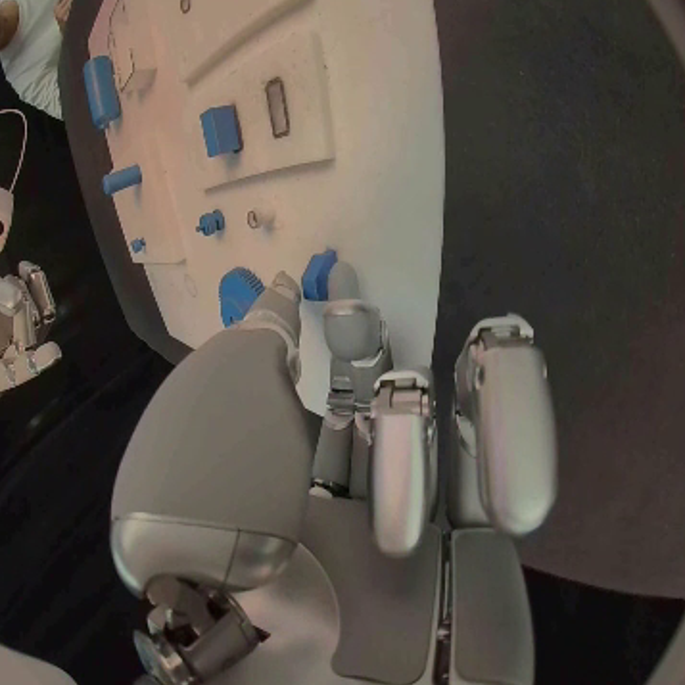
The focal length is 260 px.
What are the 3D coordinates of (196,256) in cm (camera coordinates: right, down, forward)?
(-14.5, -7.1, 23.0)

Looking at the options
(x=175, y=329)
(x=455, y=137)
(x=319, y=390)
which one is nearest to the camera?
(x=455, y=137)

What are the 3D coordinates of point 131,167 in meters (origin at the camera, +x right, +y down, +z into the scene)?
(-0.197, -0.139, 0.174)

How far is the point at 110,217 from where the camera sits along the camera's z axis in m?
0.31

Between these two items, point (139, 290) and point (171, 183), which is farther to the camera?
point (139, 290)

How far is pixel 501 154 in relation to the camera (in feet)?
0.31

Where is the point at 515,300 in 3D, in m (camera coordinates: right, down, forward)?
(0.094, -0.018, 0.125)

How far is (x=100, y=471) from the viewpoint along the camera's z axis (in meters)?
0.55

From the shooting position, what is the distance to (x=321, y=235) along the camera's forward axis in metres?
0.16

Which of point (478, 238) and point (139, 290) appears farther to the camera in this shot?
point (139, 290)

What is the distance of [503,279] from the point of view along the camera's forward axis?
4.91 inches

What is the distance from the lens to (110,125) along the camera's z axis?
186mm

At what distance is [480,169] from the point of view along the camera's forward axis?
0.10 meters

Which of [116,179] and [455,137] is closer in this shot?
[455,137]

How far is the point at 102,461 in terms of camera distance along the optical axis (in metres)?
0.57

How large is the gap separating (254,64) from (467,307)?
0.16 m

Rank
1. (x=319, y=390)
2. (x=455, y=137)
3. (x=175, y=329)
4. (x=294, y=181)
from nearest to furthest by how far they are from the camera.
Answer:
(x=455, y=137) < (x=294, y=181) < (x=319, y=390) < (x=175, y=329)

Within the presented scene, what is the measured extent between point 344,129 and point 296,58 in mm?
38

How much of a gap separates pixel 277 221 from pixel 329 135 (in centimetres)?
6.6

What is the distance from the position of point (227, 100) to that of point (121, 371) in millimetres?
1136

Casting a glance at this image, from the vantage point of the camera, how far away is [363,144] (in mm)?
117

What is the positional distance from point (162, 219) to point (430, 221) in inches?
9.55

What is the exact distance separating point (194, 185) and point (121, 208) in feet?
0.56
